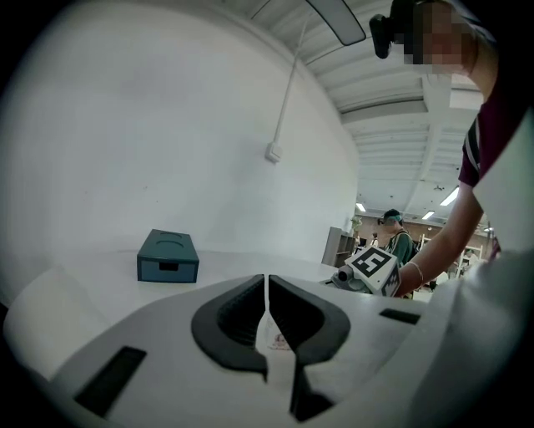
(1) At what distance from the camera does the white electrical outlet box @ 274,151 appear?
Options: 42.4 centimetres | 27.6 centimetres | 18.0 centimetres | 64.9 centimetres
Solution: 64.9 centimetres
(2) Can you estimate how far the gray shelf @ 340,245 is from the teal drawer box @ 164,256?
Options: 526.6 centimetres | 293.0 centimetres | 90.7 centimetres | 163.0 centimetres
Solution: 163.0 centimetres
